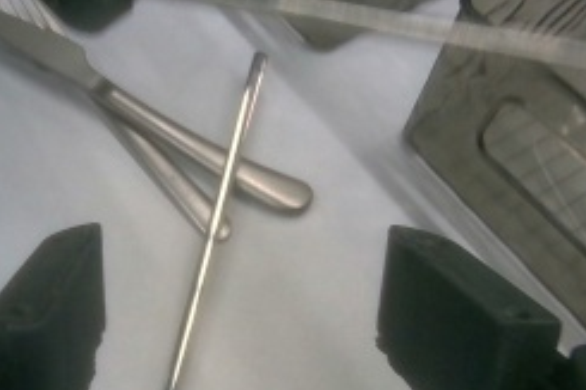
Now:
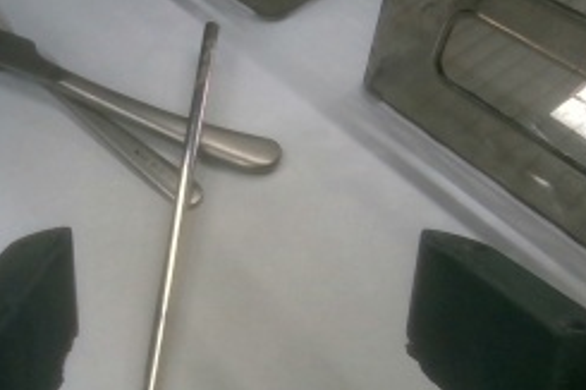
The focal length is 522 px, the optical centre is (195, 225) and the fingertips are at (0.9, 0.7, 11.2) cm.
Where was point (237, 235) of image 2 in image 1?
[261, 275]
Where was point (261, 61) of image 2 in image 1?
[305, 94]
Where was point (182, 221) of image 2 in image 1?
[212, 253]
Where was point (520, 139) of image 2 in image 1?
[543, 220]
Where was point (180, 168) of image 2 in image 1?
[214, 198]
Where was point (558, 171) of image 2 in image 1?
[574, 257]
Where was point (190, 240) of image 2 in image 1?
[216, 273]
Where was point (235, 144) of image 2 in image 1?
[269, 183]
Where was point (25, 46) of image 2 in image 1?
[75, 51]
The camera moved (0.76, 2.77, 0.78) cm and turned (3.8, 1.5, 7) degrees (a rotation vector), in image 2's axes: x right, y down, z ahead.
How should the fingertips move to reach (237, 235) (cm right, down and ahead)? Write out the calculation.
Same point in image 1: (261, 275)
Lens distortion: small
Without the rotation = (261, 275) rotated by (-3.8, -1.5, -7) degrees = (255, 302)
Shift in y = 302 - 235 = 67 px
Pixels from centre = 302 - 225 = 77 px
Depth = (focal length * move down - pixels from centre * move ahead) / shift = (522 * 2.77 - 77 * 0.78) / 67 = (1445.94 - 60.06) / 67 = 1385.88 / 67 = 20.7 cm
Right of the camera = (x - centre x) * depth / focal length = (237 - 195) * 20.7 / 522 = 1.7 cm
Down from the camera = (y - centre y) * depth / focal length = (235 - 225) * 20.7 / 522 = 0.4 cm
Offset = (right, down, depth) - fingertips = (1.7, 0.4, 20.7) - (0.9, 0.7, 11.2) = (0.8, -0.3, 9.5) cm
Between the fingers? no
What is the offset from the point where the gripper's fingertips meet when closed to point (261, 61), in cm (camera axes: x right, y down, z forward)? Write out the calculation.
Same point in image 1: (305, 94)
Lens distortion: small
Without the rotation = (305, 94) rotated by (-3.8, -1.5, -7) degrees = (275, 119)
Shift in y = 119 - 61 = 58 px
Pixels from centre = 119 - 225 = -106 px
Depth = (focal length * move down - pixels from centre * move ahead) / shift = (522 * 2.77 - (-106) * 0.78) / 58 = (1445.94 - (-82.68)) / 58 = 1528.62 / 58 = 26.4 cm
Right of the camera = (x - centre x) * depth / focal length = (261 - 195) * 26.4 / 522 = 3.3 cm
Down from the camera = (y - centre y) * depth / focal length = (61 - 225) * 26.4 / 522 = -8.3 cm
Offset = (right, down, depth) - fingertips = (3.3, -8.3, 26.4) - (0.9, 0.7, 11.2) = (2.4, -9.0, 15.2) cm
Between the fingers? no
